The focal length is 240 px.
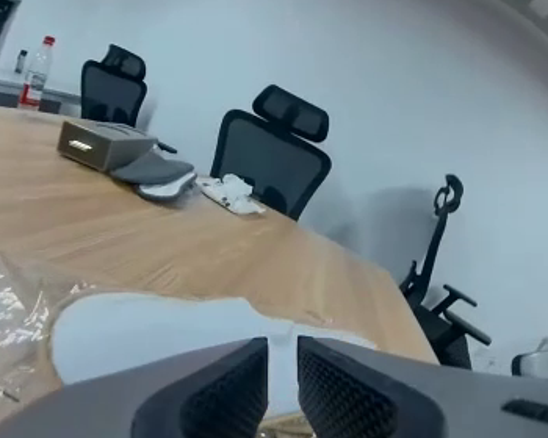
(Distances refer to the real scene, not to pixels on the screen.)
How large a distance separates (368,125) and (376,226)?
0.630m

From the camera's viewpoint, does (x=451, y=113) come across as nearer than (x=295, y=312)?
No

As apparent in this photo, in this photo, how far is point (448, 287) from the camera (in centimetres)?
129.2

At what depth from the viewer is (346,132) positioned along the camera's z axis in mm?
1377

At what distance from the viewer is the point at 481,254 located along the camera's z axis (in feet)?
4.221

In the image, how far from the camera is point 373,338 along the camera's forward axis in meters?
0.294

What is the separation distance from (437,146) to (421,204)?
377 millimetres

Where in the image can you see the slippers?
[141,333]

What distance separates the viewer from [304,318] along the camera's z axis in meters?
0.279

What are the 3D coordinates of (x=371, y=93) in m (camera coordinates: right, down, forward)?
(0.599, -0.782, 1.300)

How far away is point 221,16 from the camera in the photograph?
1439mm

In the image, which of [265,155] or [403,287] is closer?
[265,155]

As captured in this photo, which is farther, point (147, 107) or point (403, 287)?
point (147, 107)

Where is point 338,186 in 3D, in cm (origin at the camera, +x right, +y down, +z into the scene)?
(40.6, -20.3, 144.3)

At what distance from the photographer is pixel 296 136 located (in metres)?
1.066

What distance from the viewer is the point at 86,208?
27.4 centimetres

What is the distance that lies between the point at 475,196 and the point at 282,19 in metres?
1.738

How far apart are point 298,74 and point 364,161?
2.318ft
